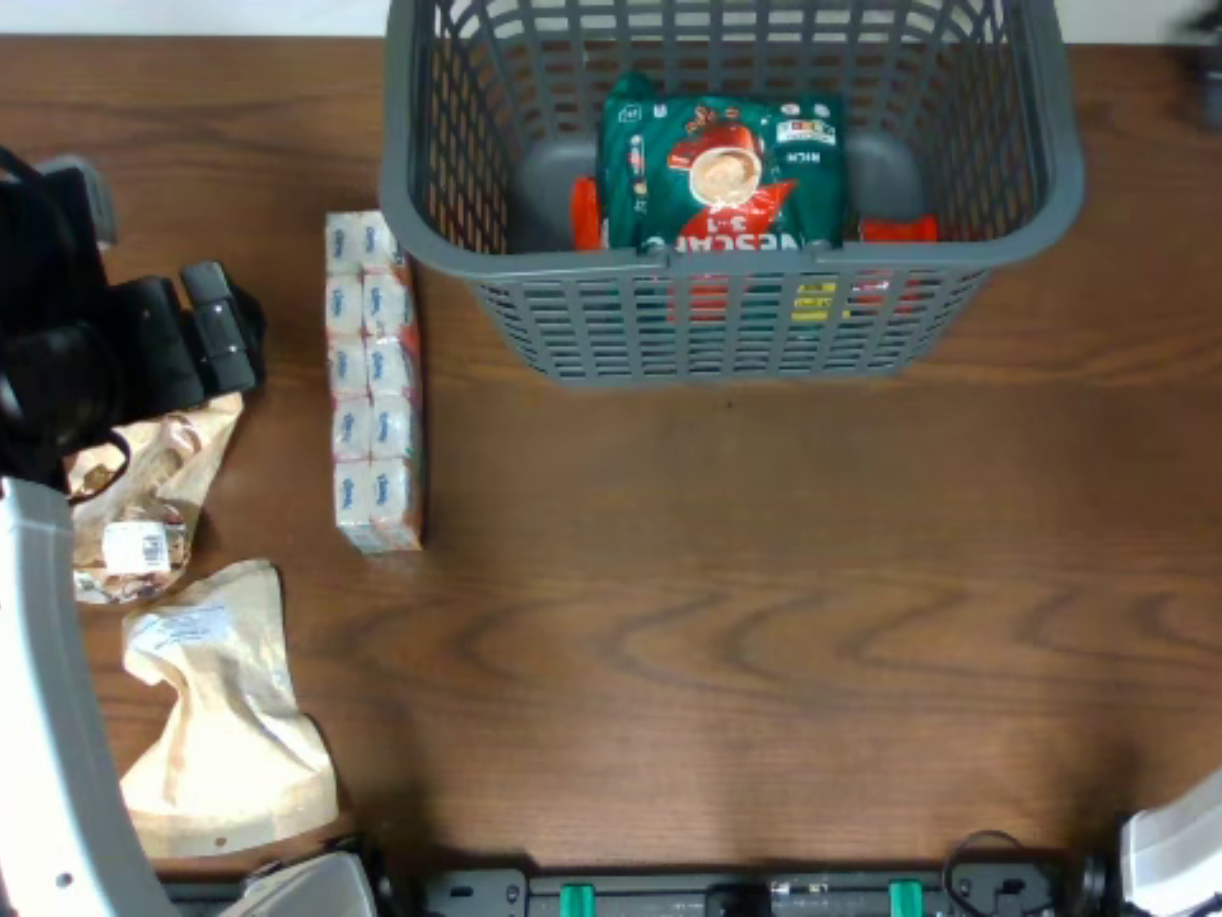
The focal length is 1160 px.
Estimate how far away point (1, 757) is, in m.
0.377
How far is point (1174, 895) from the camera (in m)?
0.638
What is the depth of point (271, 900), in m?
0.584
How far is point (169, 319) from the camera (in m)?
0.565
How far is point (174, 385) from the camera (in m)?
0.573
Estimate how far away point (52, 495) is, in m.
0.423
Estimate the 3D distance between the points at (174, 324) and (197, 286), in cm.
3.1
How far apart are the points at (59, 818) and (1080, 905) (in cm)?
57.4
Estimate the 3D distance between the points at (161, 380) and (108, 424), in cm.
3.5
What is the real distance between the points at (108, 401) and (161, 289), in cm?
6.3
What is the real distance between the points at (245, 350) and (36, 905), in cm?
29.7
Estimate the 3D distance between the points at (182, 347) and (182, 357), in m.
0.005
